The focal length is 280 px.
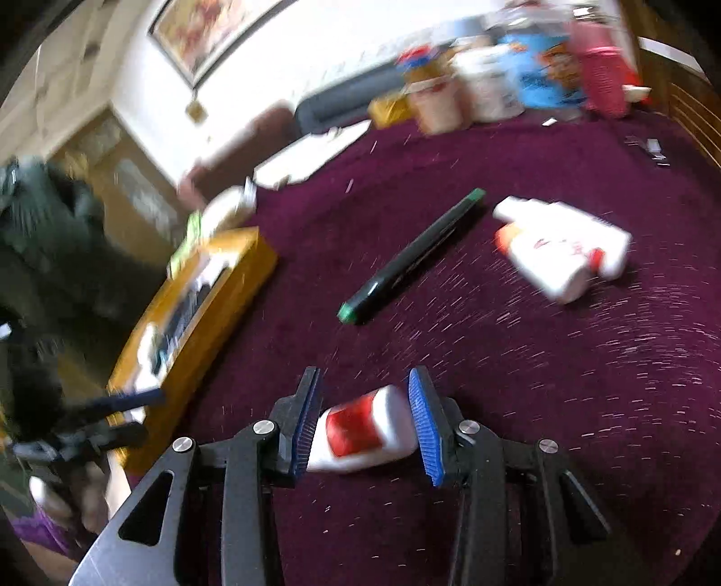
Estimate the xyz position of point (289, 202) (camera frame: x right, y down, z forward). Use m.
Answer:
(-0.120, -0.168, 0.421)

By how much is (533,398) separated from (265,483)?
12.3 centimetres

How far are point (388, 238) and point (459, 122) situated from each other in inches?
9.12

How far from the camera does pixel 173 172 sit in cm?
258.4

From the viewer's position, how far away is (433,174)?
0.272 meters

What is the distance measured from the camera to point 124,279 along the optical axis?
1.654 ft

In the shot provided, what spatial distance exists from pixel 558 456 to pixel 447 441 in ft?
0.121

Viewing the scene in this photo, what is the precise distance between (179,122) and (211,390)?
3041 millimetres

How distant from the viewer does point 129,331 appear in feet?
1.654

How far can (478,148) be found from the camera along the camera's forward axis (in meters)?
0.266

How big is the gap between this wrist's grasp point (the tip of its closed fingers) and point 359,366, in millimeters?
46

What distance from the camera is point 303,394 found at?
0.098 metres

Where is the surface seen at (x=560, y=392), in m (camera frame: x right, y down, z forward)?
(0.098, 0.043, 0.107)

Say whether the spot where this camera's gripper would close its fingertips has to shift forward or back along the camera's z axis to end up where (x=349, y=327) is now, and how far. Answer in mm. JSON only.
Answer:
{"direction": "forward", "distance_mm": 70}

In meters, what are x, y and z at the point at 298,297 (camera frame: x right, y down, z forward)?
(-0.058, -0.007, 0.249)

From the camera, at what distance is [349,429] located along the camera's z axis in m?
0.117

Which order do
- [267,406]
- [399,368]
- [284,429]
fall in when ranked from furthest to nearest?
[267,406] → [399,368] → [284,429]

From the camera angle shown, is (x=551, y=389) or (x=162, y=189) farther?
(x=162, y=189)

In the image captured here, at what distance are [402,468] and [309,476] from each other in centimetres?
5.8

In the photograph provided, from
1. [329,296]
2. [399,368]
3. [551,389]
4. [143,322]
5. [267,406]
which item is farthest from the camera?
[143,322]

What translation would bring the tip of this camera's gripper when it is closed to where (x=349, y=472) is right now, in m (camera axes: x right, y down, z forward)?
(-0.008, 0.056, 0.005)

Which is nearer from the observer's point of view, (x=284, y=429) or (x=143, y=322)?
(x=284, y=429)

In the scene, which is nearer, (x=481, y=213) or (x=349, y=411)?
(x=349, y=411)

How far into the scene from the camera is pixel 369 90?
1.145 metres

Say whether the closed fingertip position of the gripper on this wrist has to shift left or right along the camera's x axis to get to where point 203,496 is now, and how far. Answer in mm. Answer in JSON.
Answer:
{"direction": "left", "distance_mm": 46}

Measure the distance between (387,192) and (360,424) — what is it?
25.2 cm

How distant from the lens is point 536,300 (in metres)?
0.141
